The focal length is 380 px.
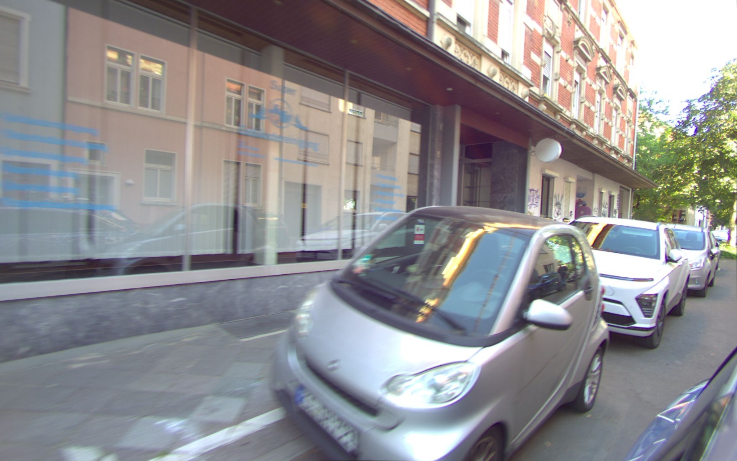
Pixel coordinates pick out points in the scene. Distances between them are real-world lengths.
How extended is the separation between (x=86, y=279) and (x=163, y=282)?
67 cm

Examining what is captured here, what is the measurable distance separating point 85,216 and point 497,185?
903cm

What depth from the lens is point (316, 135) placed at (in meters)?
5.96

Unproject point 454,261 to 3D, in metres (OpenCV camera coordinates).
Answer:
(0.86, 0.32, 3.59)

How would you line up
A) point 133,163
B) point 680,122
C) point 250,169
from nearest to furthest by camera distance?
1. point 133,163
2. point 250,169
3. point 680,122

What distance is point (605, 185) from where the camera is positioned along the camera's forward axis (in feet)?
53.0

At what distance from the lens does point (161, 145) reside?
436cm

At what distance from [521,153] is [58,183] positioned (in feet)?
30.8

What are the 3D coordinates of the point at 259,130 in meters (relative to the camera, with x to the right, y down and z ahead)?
(-1.40, -1.23, 5.12)

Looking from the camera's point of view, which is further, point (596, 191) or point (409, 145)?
point (596, 191)

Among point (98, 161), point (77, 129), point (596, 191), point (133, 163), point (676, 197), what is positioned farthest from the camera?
point (676, 197)

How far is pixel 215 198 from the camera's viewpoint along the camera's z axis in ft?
15.9

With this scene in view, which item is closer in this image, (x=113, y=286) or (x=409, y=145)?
(x=113, y=286)

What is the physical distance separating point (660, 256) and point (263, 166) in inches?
219

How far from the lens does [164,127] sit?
14.3ft

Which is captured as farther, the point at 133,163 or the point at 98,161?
the point at 133,163

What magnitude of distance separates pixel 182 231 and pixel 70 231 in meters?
1.06

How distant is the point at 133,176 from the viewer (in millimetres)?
4147

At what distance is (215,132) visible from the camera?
189 inches

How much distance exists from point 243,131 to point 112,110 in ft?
4.32

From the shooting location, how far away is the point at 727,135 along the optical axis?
21453mm

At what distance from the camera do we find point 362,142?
21.8 feet

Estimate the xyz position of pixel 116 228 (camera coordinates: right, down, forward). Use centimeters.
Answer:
(-254, 2, 392)
